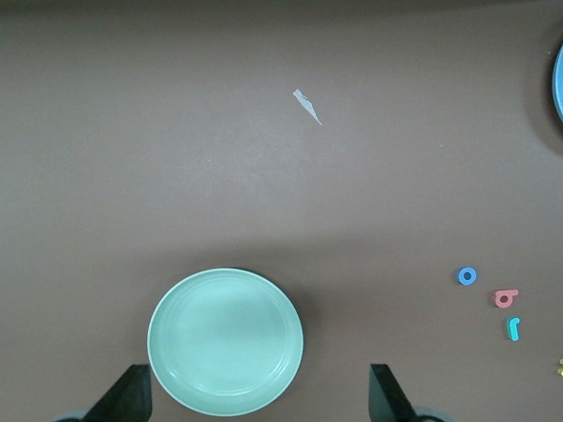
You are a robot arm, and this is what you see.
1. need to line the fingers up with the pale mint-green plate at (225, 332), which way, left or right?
Left.
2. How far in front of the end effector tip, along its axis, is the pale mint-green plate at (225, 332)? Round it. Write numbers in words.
Thirty-two centimetres.
